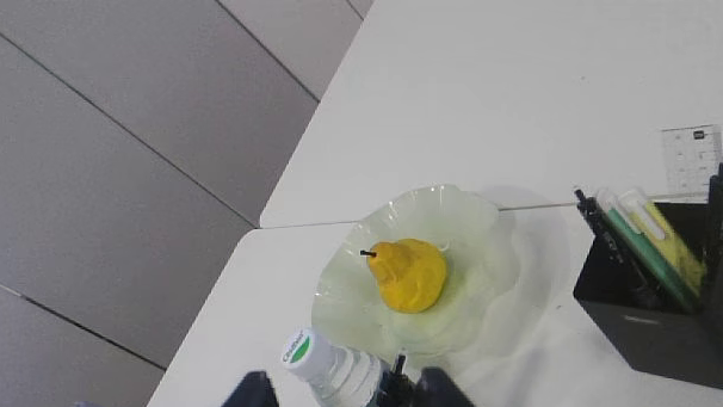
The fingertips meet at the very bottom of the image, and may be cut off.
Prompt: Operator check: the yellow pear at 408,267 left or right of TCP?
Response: right

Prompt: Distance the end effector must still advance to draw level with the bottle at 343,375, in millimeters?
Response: 231 millimeters

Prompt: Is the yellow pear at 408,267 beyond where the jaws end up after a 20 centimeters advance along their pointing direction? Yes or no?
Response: yes

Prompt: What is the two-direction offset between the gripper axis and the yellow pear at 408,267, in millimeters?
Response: 73 millimeters right and 159 millimeters down

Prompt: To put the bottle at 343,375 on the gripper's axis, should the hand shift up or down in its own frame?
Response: down

